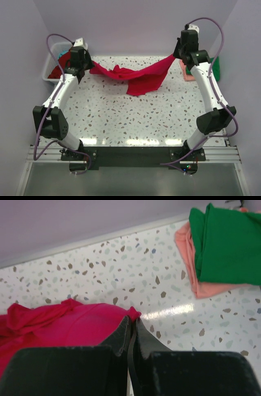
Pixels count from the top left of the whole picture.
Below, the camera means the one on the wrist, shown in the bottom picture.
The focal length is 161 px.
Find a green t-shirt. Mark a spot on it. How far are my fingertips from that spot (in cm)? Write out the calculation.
Where the fingertips would meet: at (132, 320), depth ≈ 14.9 cm
Green t-shirt: at (228, 245), depth ≈ 38.5 cm
Ahead = object depth - fingertip depth = 38.5 - 14.9 = 23.6 cm
Right of the fingertips ≈ 23.2 cm
Down from the fingertips ≈ -15.1 cm
Total distance = √(ahead² + right² + down²) = √(23.6² + 23.2² + (-15.1)²) = 36.4 cm
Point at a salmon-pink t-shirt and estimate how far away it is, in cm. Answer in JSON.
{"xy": [188, 261], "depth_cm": 44.9}
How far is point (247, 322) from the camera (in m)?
0.417
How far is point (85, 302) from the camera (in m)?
0.487
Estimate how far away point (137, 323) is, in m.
0.122
